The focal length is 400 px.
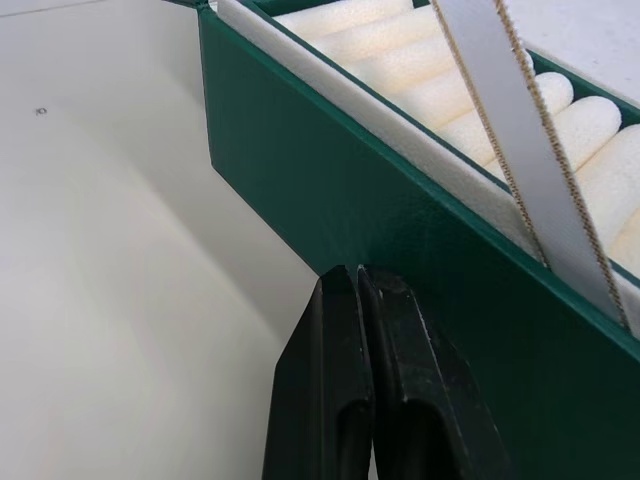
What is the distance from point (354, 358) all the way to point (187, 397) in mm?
70

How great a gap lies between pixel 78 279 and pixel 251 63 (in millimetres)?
87

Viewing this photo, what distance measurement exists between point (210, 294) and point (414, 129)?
0.085 m

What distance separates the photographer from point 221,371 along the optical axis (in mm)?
116

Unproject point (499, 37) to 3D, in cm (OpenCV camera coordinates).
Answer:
(2.8, -3.1, 6.1)

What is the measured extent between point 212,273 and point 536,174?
4.10 inches

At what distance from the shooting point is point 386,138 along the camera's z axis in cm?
8.5

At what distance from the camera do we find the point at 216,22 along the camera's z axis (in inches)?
4.27

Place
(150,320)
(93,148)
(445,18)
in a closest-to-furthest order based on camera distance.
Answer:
1. (445,18)
2. (150,320)
3. (93,148)

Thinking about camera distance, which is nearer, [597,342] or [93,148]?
[597,342]

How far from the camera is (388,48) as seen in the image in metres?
0.130

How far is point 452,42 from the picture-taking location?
0.067 m

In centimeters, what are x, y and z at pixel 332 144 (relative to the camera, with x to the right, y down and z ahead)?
(0.3, -2.2, 9.4)

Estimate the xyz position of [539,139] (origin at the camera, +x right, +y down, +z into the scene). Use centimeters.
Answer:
(3.5, -1.6, 6.3)

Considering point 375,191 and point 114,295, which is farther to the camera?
point 114,295

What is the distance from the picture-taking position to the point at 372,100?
0.086 m

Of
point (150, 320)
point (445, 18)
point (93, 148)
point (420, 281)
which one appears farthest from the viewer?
point (93, 148)

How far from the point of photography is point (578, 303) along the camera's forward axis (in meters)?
0.067

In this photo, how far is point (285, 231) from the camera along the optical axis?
0.462ft

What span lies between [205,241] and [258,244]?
19 mm

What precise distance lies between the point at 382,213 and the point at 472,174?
0.071 ft

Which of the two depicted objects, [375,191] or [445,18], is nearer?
[445,18]

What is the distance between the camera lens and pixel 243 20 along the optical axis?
0.342ft
